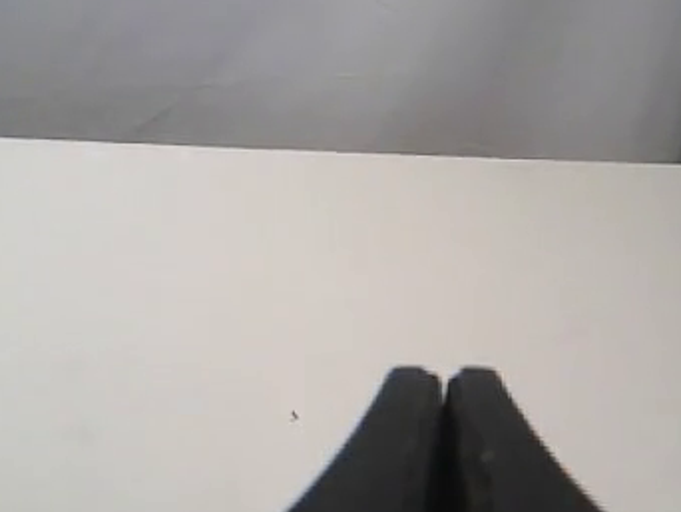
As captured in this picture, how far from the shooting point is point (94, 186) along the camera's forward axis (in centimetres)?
63.4

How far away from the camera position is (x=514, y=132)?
1.173 metres

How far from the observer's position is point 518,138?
117.8 centimetres

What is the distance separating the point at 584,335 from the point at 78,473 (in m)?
0.256

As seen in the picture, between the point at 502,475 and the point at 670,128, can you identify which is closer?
the point at 502,475

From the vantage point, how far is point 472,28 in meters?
1.112

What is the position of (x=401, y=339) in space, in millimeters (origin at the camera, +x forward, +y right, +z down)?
(499, 31, 42)

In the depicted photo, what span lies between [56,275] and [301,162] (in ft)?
0.668

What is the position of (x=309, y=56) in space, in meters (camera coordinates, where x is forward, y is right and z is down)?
(1.117, -0.035, -0.227)

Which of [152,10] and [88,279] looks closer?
[88,279]

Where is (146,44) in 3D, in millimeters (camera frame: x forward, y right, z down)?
(1103, -213, -234)

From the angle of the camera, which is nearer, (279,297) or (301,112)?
(279,297)

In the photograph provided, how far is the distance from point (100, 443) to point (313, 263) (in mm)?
176

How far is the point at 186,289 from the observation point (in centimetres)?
53.2

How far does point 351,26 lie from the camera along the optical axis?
3.617 ft

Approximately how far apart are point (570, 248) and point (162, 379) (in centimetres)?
26.3

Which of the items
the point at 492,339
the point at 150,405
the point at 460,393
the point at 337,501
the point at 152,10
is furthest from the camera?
the point at 152,10

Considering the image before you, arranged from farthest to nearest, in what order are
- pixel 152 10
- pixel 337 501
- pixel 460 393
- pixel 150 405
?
pixel 152 10 > pixel 150 405 > pixel 460 393 > pixel 337 501

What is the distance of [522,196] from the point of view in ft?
2.142

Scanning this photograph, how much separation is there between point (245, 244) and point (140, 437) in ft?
0.564

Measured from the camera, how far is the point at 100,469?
41.2 cm

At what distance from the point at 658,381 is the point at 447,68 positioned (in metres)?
0.714

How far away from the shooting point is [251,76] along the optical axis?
112.4 centimetres
